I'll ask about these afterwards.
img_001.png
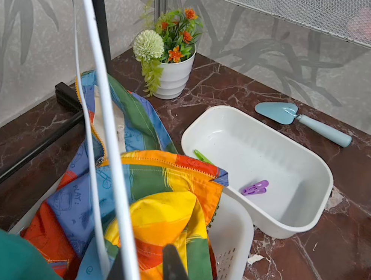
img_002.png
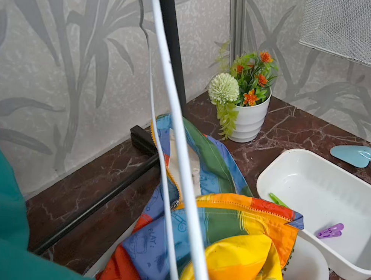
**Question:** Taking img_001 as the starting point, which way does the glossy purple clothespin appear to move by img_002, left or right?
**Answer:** Right

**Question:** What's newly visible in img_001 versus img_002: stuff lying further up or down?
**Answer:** Down

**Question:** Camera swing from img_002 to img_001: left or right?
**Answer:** Right

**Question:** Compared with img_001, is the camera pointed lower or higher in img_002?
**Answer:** Higher

